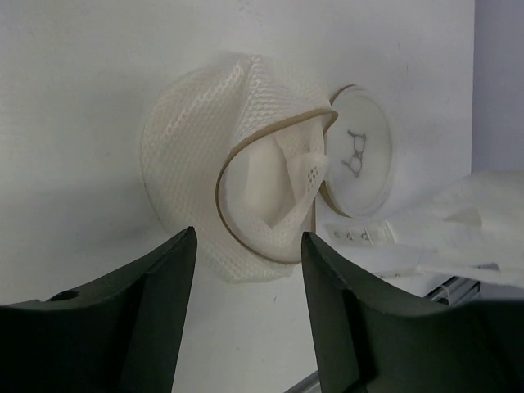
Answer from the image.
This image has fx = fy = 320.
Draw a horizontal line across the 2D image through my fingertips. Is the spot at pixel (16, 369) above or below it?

Below.

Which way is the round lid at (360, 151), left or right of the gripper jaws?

Right.

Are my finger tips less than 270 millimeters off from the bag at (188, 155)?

Yes.

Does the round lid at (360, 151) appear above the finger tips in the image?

Yes.

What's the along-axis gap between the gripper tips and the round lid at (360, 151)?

22.1 centimeters.

